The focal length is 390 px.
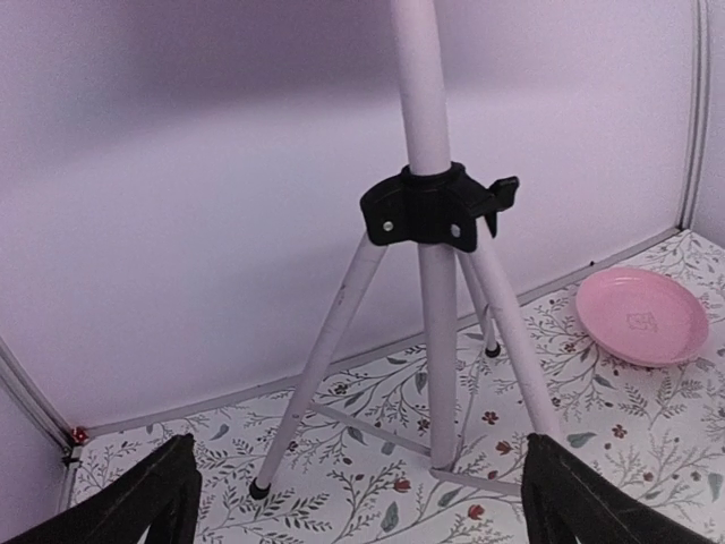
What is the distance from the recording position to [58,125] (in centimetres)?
27.9

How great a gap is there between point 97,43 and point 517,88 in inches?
17.75

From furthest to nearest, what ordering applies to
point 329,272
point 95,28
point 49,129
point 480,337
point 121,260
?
point 480,337
point 329,272
point 121,260
point 49,129
point 95,28

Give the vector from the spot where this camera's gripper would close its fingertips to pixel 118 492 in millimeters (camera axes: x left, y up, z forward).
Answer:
(51, 4, -33)

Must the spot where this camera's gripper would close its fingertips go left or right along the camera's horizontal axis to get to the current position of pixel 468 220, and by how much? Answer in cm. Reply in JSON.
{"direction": "right", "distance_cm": 4.4}

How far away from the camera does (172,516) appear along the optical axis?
0.079 metres

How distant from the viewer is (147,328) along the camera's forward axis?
0.401 metres

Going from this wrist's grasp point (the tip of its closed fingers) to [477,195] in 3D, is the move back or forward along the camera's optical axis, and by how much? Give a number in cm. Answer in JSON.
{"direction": "forward", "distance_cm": 6.0}

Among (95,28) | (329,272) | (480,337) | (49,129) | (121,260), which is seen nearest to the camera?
(95,28)

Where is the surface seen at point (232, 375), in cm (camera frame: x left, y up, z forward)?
(16.1, -13.9, 46.4)

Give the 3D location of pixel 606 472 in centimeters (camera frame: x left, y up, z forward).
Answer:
(-23.5, -19.4, 27.8)

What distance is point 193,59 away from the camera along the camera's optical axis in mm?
297

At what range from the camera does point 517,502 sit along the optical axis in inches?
11.07

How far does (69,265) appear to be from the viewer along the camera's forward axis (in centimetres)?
34.1

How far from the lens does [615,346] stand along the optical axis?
0.397m

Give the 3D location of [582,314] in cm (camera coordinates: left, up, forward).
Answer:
(-28.9, -6.1, 44.0)

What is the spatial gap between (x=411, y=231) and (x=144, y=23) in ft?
1.034

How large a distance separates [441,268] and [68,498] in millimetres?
513

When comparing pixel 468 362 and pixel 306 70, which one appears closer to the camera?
pixel 306 70

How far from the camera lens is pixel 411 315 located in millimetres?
500

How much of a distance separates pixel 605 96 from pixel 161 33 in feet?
1.826

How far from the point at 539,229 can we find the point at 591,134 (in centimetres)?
16.2

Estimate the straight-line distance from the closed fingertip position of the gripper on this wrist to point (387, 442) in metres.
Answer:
0.304

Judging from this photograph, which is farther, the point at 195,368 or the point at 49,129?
the point at 195,368

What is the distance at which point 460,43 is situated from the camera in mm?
358

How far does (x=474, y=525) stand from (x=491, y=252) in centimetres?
26.0

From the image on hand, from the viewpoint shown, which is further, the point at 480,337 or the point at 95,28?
the point at 480,337
